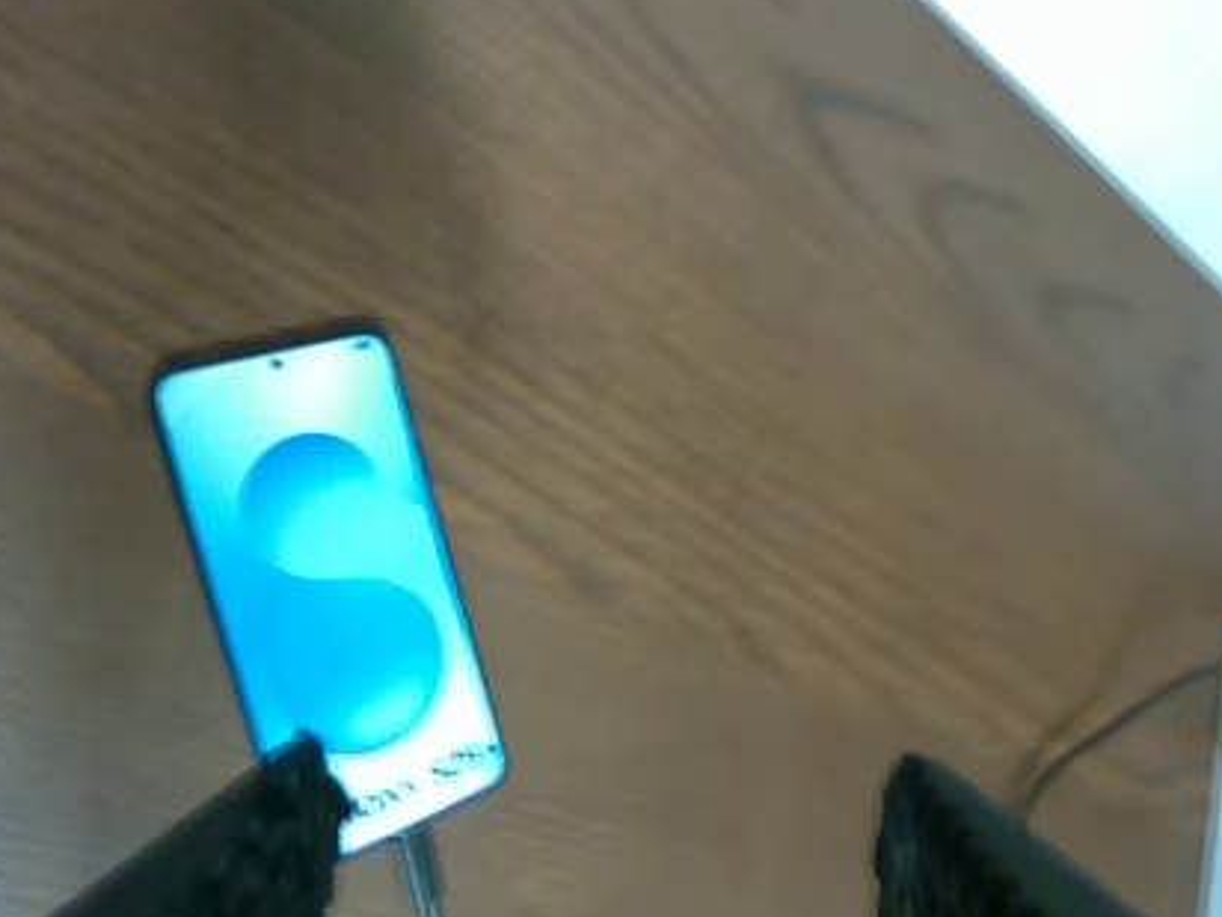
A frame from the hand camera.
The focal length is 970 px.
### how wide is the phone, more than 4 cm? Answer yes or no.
Yes

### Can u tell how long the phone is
About 16.1 cm

